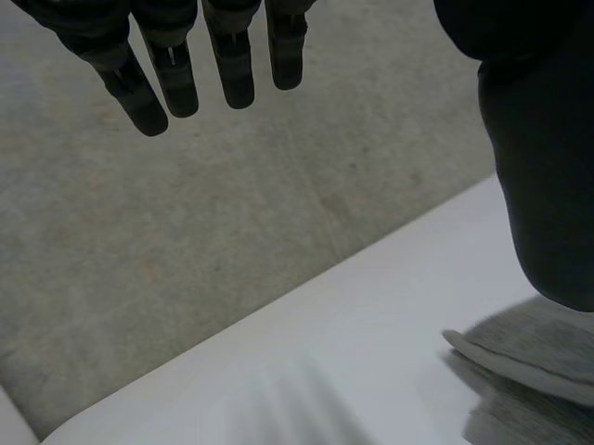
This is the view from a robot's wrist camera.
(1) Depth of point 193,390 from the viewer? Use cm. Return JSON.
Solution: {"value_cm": 45.7}
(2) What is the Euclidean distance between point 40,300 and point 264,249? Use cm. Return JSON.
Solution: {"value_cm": 36.0}
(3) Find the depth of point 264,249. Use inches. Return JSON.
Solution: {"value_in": 25.6}
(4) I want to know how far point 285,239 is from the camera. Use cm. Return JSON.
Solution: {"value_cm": 65.9}
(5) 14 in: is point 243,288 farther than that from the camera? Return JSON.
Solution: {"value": true}
